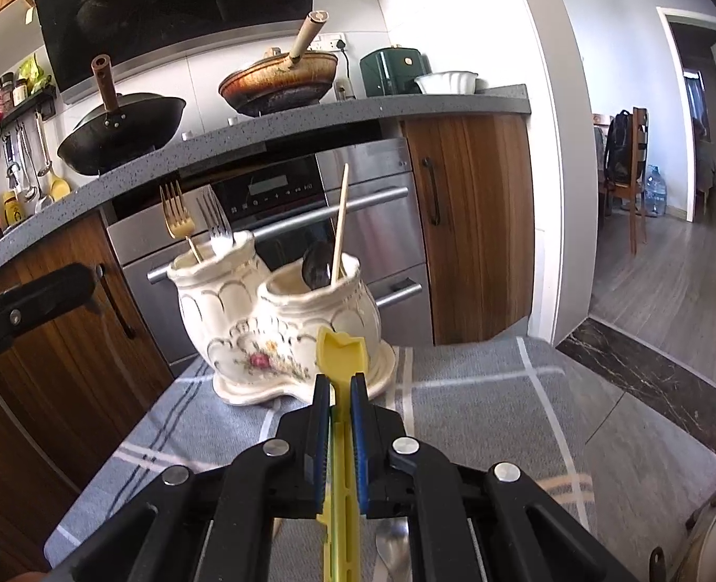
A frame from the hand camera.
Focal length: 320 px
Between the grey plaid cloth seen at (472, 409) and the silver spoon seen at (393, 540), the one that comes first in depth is the silver spoon.
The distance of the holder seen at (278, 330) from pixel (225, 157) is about 48.8 cm.
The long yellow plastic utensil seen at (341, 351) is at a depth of 13.8 cm.
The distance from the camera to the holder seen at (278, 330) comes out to 23.3 cm.
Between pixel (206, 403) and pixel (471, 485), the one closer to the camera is pixel (471, 485).
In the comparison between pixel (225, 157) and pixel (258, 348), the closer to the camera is pixel (258, 348).
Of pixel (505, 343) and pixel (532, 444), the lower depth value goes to pixel (532, 444).
